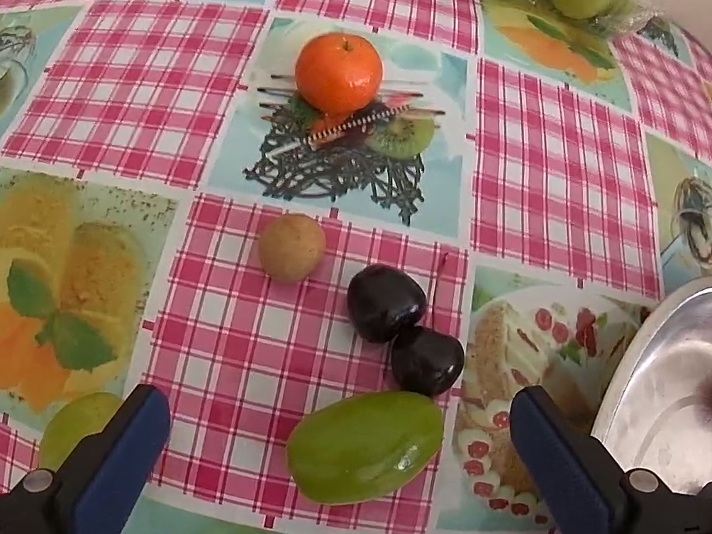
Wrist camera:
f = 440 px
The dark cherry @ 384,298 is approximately 2.7 cm in width.
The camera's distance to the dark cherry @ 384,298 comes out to 15.7 cm.
